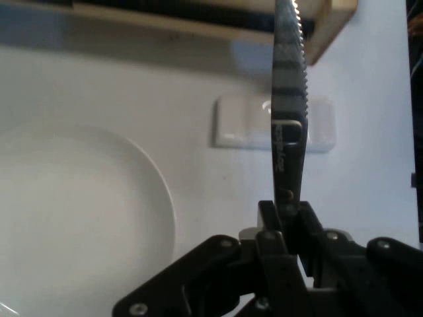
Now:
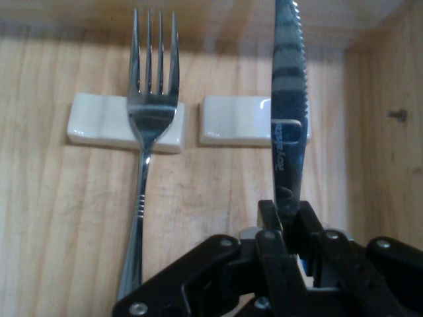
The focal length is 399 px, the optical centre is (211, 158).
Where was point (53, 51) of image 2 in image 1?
out of view
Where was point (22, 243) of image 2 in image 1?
out of view
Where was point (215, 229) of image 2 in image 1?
out of view
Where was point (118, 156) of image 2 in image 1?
out of view
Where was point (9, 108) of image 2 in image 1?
out of view
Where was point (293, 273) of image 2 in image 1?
on the gripper
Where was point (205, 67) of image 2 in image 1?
out of view
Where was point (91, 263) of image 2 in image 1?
out of view
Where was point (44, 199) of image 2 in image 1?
out of view
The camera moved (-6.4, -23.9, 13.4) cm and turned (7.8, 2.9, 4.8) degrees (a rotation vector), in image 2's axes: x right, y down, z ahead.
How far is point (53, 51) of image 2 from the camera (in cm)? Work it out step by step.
Same point in image 1: out of view, so can't triangulate
Depth ≈ 29.7 cm
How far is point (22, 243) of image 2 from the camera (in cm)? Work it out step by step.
Same point in image 1: out of view, so can't triangulate
Depth ≈ 25.9 cm
